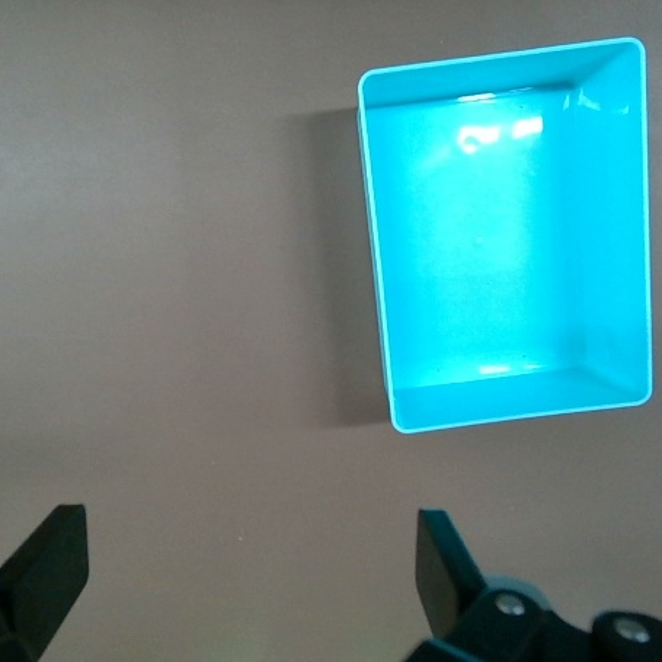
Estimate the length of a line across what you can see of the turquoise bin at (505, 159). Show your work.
Real span ≈ 32.1 cm
Opposite edges: (498, 54), (533, 416)
Span in the image = √((533 - 498)² + (416 - 54)²) = 364 px
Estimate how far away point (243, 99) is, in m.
0.57
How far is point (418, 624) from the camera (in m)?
0.66
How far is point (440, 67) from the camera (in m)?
0.47
